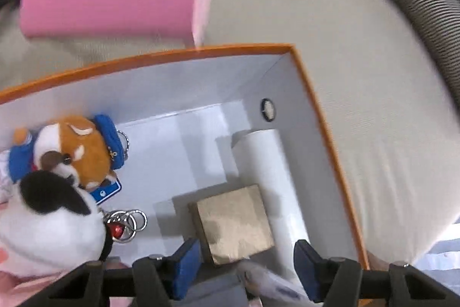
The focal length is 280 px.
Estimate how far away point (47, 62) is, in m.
0.230
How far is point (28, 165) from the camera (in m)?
0.162
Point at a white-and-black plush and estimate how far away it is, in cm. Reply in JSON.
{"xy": [47, 226], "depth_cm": 13.4}
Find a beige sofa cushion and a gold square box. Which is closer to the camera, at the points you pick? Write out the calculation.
Beige sofa cushion: at (368, 73), depth: about 40.2 cm
Gold square box: at (232, 224), depth: about 22.8 cm
Comparison: 22.8 < 40.2
Answer: gold square box
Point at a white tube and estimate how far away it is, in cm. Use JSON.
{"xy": [265, 165], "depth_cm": 24.9}
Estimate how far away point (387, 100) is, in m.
0.404
